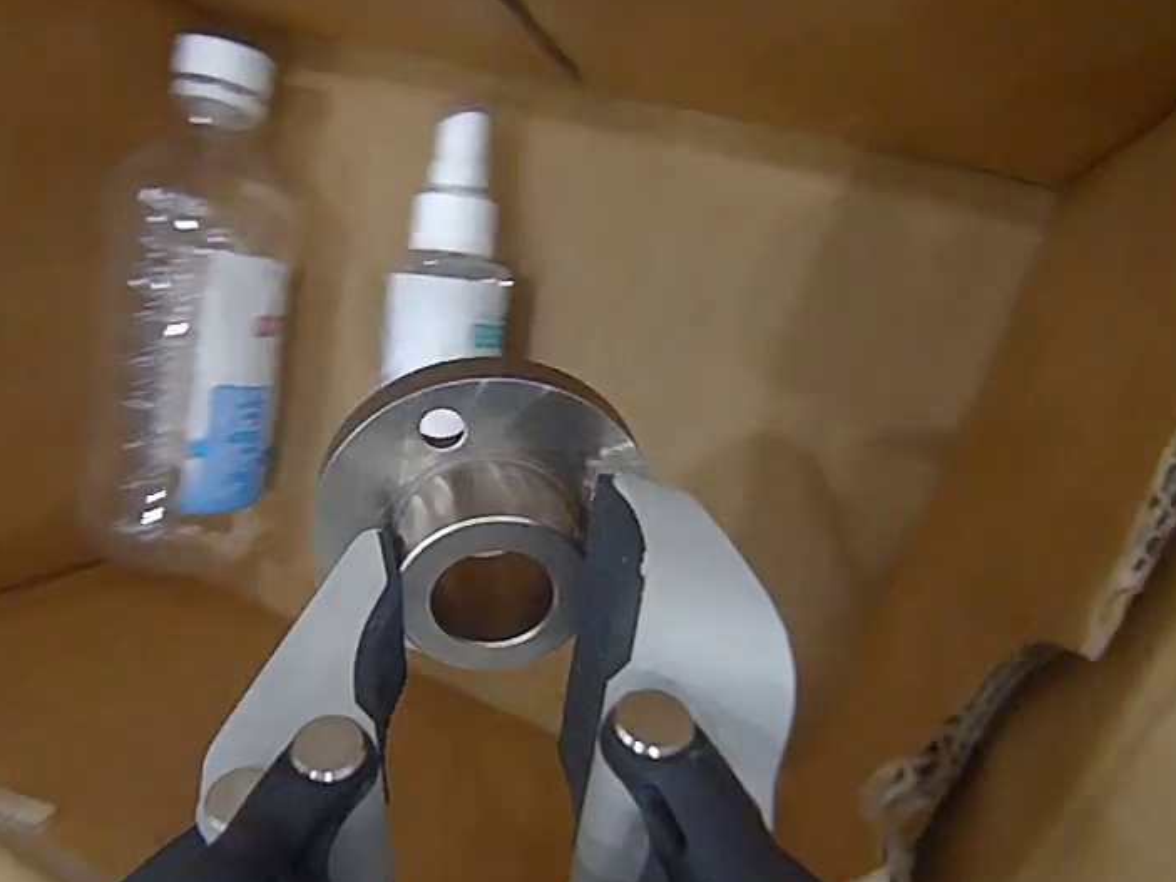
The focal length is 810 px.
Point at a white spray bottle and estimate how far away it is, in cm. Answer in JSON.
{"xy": [450, 295], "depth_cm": 24.9}
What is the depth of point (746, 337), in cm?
25.0
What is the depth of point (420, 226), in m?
0.255
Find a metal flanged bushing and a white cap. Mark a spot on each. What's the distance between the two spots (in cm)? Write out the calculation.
Metal flanged bushing: at (480, 461), depth ≈ 13.4 cm
White cap: at (457, 221), depth ≈ 24.9 cm
Offset across the image ≈ 8.9 cm
Depth offset = 24.9 - 13.4 = 11.5 cm
Total distance = sqrt(offset across the image^2 + depth offset^2) = sqrt(8.9^2 + 11.5^2) = 14.5 cm
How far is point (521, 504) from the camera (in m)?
0.129
